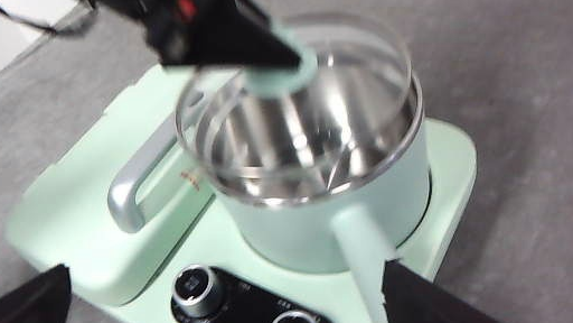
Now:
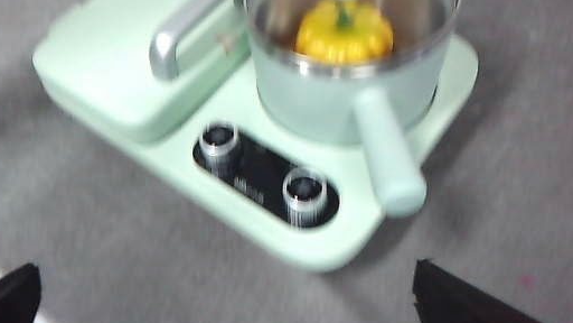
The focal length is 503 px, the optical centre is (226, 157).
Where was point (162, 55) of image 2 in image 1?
[121, 206]
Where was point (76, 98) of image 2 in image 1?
[47, 263]
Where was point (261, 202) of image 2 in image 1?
out of view
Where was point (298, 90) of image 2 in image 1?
[268, 220]
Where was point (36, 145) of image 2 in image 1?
hidden
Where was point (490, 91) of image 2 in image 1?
[503, 171]
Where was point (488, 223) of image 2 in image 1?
out of view
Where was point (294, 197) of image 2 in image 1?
out of view
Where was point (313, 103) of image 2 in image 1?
[286, 231]
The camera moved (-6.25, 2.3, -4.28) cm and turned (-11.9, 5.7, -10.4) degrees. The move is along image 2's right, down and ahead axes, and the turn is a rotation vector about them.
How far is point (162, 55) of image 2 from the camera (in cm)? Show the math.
Same point in image 1: (121, 206)
Lens distortion: small
Without the rotation = (121, 206) rotated by (11.9, -5.7, 10.4) degrees = (69, 76)
Shift in x = 69 - 162 = -93 px
Pixels from centre = 69 - 226 = -157 px
Depth = (focal length * move right - pixels from centre * move ahead) / shift = (503 * (-6.25) - (-157) * (-4.28)) / (-93) = (-3143.75 - 671.96) / (-93) = -3815.71 / (-93) = 41.0 cm
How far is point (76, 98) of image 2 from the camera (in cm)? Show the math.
Same point in image 1: (47, 263)
Lens distortion: small
Without the rotation = (47, 263) rotated by (11.9, -5.7, 10.4) degrees = (-16, 120)
Shift in x = -16 - 76 = -92 px
Pixels from centre = -16 - 226 = -242 px
Depth = (focal length * move right - pixels from centre * move ahead) / shift = (503 * (-6.25) - (-242) * (-4.28)) / (-92) = (-3143.75 - 1035.76) / (-92) = -4179.51 / (-92) = 45.4 cm
